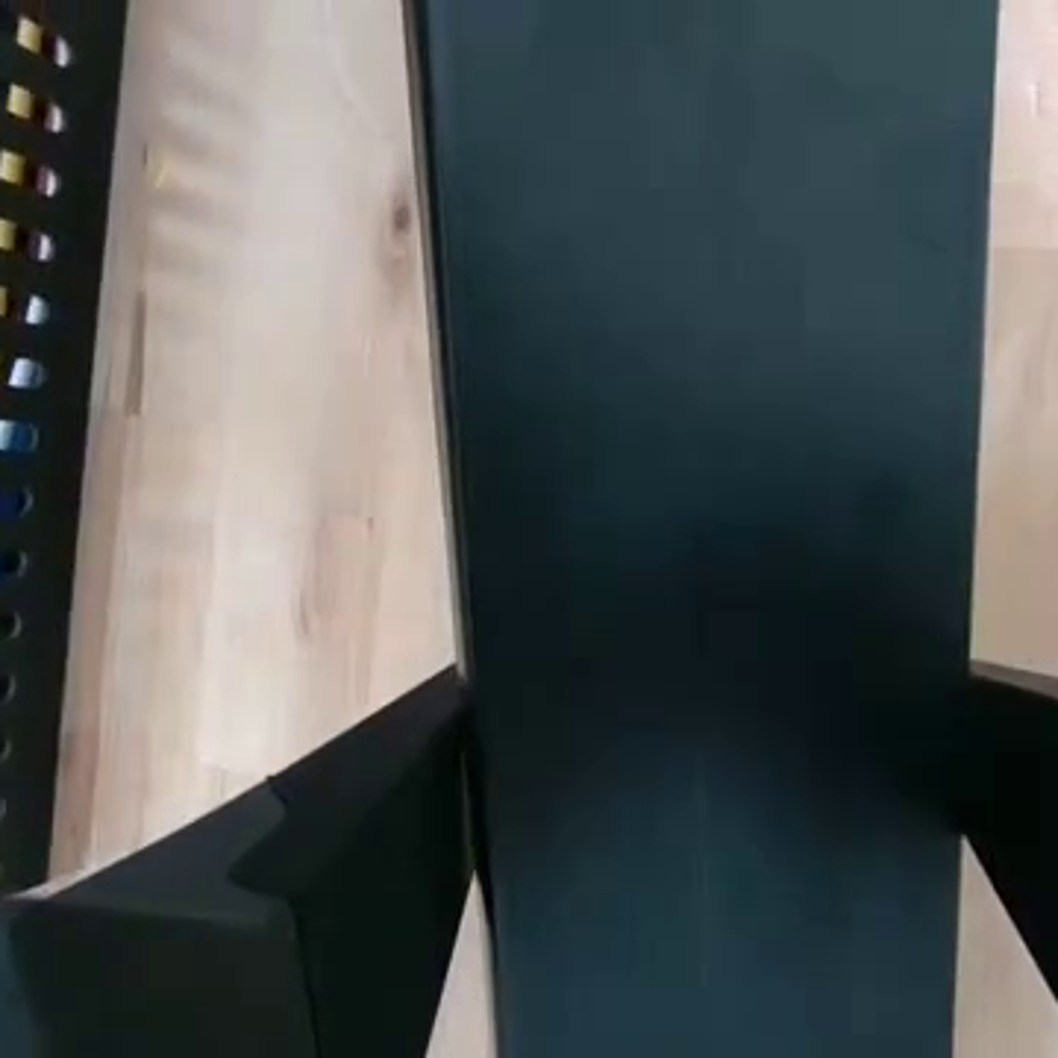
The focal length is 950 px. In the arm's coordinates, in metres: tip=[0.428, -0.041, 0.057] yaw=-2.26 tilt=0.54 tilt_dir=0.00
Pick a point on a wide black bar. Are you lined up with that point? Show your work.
Wide black bar: pixel (703, 504)
Spot straight below the gripper: (712, 696)
Offset right in the image ≈ 0.005 m
Offset up in the image ≈ 0.020 m
Image right, in the arm's axes = (cos(yaw), sin(yaw)) = (cos(-2.26), sin(-2.26)) = (-0.636, -0.772)
Image up, in the arm's axes = (-sin(yaw), cos(yaw)) = (0.772, -0.636)
Move = offset right × image right + offset up × image up = 0.005 × (-0.636, -0.772) + 0.020 × (0.772, -0.636) = (0.012, -0.017) m
New position = tip + move = (0.428, -0.041) + (0.012, -0.017) = (0.440, -0.058) m
Length of the move = √(0.012² + (-0.017)²) = 0.021 m
Lined up (within 0.02 m)? 0.021 ≥ 0.02, so no
